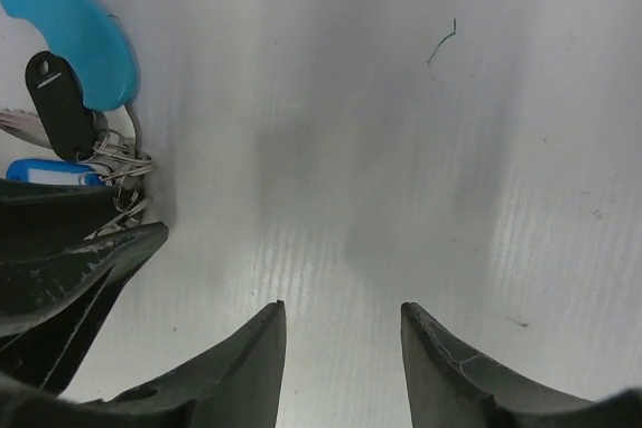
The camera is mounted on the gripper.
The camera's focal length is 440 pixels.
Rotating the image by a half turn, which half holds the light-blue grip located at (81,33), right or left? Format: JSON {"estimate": "right"}
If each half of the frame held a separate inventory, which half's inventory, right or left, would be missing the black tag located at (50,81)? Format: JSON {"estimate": "right"}
